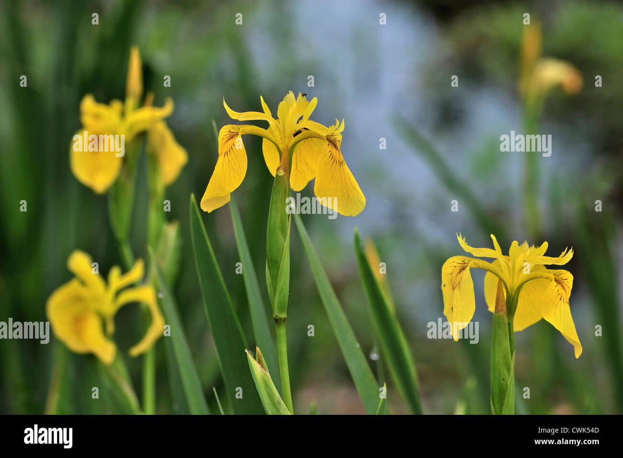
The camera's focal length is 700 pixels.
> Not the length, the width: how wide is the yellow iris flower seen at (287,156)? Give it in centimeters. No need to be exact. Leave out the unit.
7
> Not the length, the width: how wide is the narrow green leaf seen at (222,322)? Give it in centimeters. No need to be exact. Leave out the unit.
2
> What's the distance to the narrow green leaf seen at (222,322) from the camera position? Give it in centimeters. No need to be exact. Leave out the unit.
44
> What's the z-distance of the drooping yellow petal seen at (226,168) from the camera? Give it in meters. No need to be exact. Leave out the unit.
0.39
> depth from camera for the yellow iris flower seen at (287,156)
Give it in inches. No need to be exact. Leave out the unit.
16
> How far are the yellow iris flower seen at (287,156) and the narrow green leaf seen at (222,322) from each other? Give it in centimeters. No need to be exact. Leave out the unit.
12
